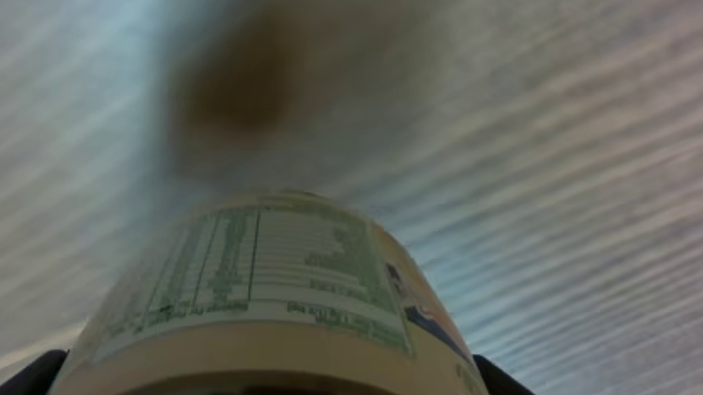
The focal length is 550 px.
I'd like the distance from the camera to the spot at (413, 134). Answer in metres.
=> 0.177
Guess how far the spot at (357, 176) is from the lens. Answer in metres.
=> 0.179
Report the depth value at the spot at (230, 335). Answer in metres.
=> 0.067
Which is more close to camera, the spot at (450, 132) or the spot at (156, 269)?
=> spot at (156, 269)
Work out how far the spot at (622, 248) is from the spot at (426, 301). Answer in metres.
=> 0.140
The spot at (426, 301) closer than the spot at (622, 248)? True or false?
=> True
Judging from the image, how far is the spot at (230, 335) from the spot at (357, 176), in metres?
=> 0.116
